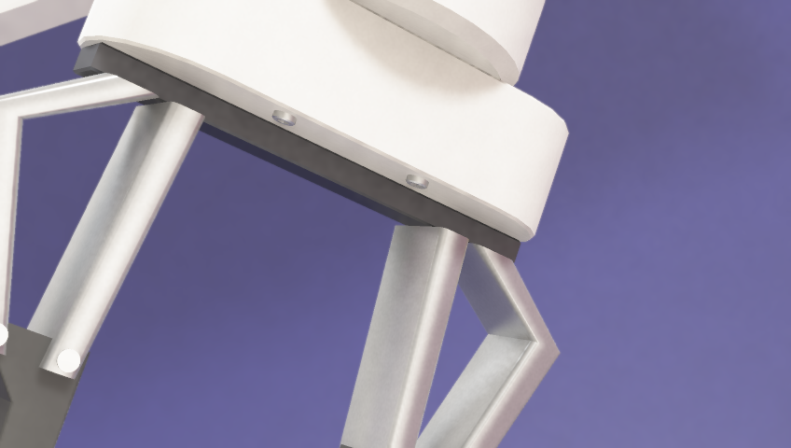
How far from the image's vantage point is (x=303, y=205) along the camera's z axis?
153.9cm

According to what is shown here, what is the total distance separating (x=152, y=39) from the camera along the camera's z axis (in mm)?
279

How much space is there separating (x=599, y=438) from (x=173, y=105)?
1.177m

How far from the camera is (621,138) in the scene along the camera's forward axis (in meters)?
1.576

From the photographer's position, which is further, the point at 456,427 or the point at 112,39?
the point at 456,427

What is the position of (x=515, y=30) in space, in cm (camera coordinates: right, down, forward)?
(2.5, -4.1, 30.5)

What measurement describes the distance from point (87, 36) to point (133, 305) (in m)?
1.219

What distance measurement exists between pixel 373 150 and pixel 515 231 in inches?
1.85

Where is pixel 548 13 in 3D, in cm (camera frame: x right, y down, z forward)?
(17.4, -24.1, 165.5)

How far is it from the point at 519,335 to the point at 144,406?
1.140m

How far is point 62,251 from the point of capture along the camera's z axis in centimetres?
151.4

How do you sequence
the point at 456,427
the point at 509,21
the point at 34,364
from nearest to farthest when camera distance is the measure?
the point at 34,364, the point at 509,21, the point at 456,427

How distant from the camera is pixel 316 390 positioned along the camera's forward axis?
1441mm

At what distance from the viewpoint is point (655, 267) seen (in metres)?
1.503

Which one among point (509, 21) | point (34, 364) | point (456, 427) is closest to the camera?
point (34, 364)

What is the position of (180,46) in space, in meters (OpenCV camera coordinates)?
(-0.041, -0.034, 0.279)

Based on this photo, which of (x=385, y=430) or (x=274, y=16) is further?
(x=385, y=430)

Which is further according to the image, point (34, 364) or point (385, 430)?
point (385, 430)

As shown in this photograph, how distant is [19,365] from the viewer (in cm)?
27.7

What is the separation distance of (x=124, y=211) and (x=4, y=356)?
0.118 feet

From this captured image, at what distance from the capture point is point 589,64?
5.320 feet

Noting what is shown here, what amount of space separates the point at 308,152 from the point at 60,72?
1.366m

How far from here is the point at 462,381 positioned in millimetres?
345
